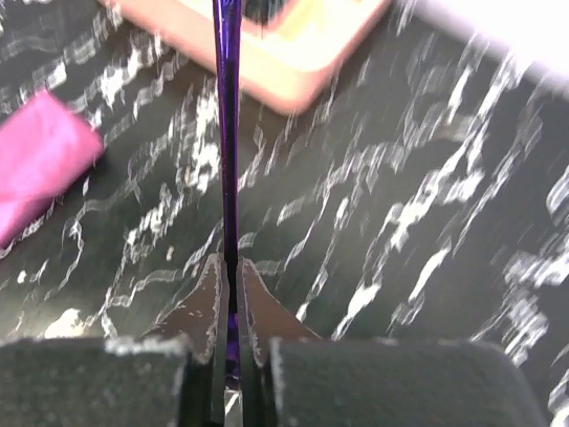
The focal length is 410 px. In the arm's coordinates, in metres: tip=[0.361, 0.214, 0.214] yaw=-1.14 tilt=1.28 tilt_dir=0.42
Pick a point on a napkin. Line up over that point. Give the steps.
Napkin: at (43, 147)
Where the gripper would land: (226, 337)
Error right in the picture: about -0.166 m
Error up in the picture: about 0.159 m
Picture right, in the arm's axes = (cos(yaw), sin(yaw)) = (cos(-1.14), sin(-1.14)) = (0.418, -0.909)
Picture up, in the arm's axes = (-sin(yaw), cos(yaw)) = (0.909, 0.418)
Move = error right * picture right + error up * picture up = -0.166 * (0.418, -0.909) + 0.159 * (0.909, 0.418) = (0.075, 0.217) m
Goal = tip + move = (0.361, 0.214) + (0.075, 0.217) = (0.436, 0.431) m
Length of the move = sqrt(0.075^2 + 0.217^2) = 0.230 m
Lined up before moving (within 0.02 m)? 0.230 >= 0.02, so no
